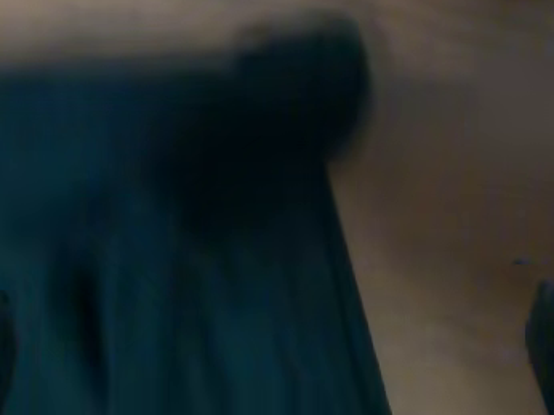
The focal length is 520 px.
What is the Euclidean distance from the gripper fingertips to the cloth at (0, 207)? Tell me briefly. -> About 4.9 inches.
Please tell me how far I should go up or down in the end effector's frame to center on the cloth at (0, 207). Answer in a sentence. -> The gripper should go 1.0 inches down.
